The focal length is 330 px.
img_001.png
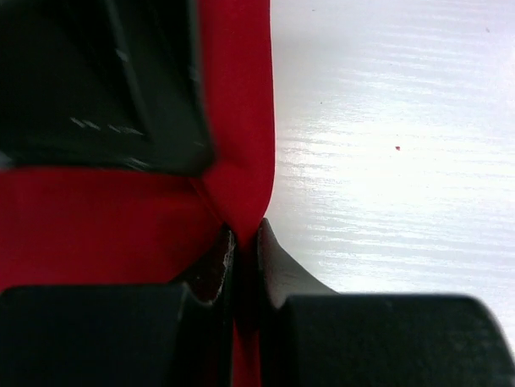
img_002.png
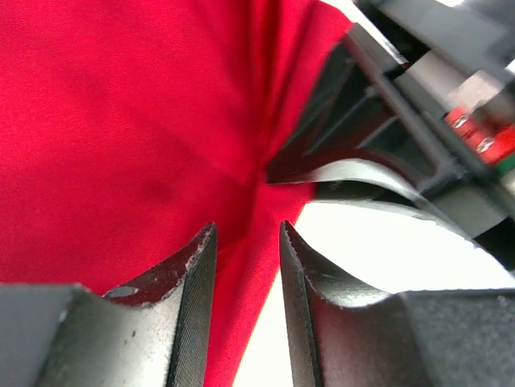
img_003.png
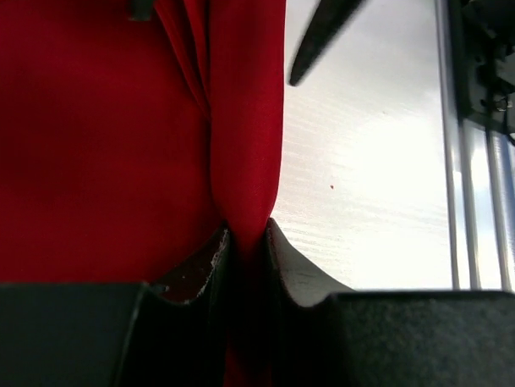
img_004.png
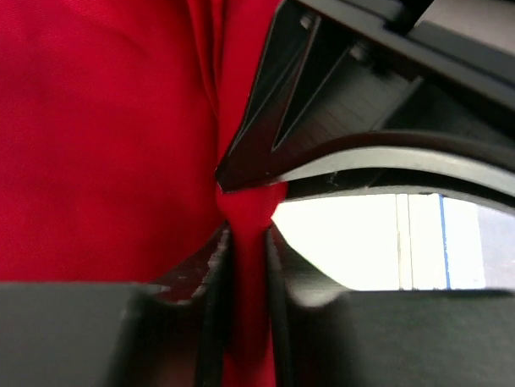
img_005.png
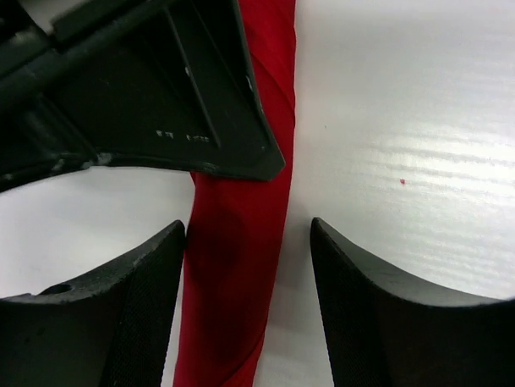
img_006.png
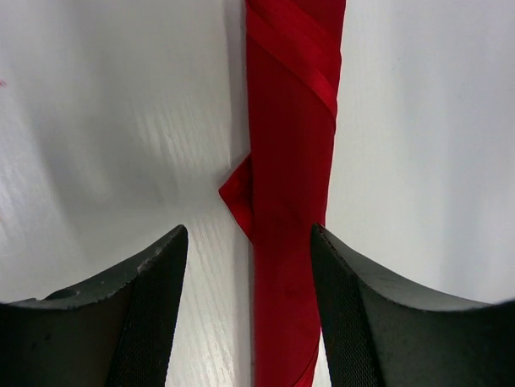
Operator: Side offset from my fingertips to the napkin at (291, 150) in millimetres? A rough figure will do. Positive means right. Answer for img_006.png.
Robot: 23
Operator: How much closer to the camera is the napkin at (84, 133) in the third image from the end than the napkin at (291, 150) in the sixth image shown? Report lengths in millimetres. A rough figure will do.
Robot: 41
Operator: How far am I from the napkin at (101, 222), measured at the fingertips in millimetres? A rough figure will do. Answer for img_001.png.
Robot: 67
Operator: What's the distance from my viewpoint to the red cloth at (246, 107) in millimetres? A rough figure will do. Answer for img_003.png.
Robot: 145
